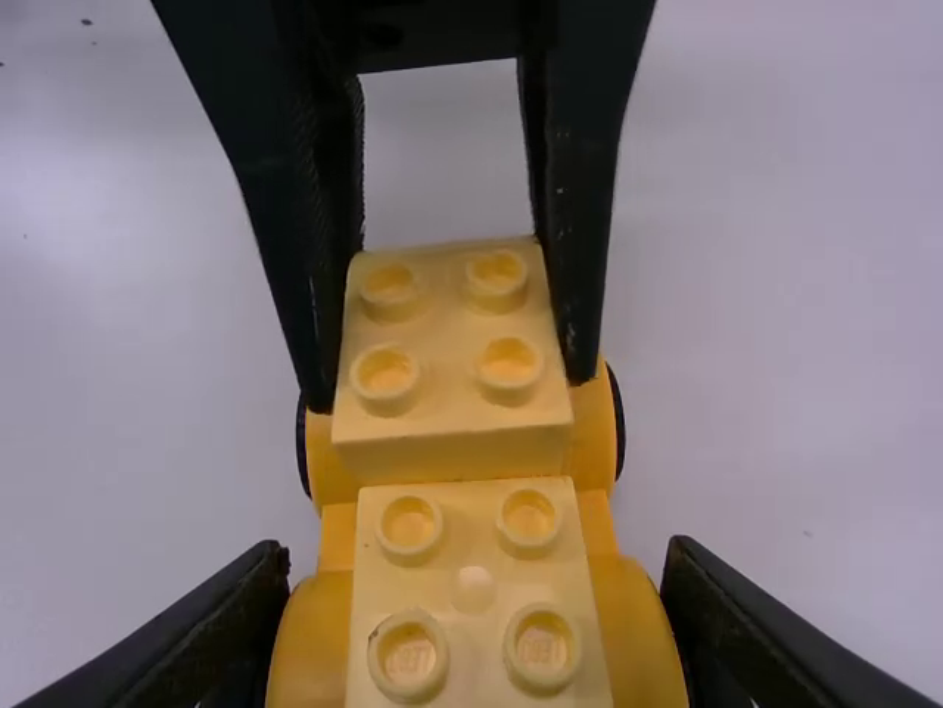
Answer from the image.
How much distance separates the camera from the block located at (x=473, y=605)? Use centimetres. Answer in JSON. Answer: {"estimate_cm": 7.3}
